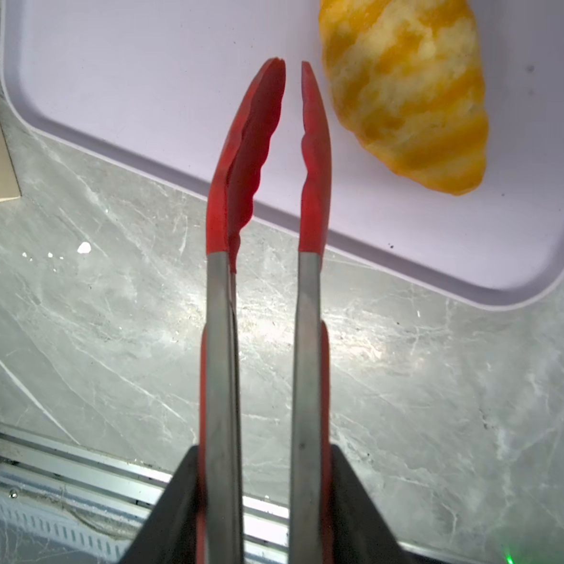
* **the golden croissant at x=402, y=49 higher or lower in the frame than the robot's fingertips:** Higher.
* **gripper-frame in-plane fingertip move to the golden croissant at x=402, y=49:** Right 6.2 centimetres, up 10.8 centimetres.
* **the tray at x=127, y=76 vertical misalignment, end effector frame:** Up 10.3 centimetres.
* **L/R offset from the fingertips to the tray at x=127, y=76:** Left 8.8 centimetres.
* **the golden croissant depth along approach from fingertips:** 10.4 centimetres.
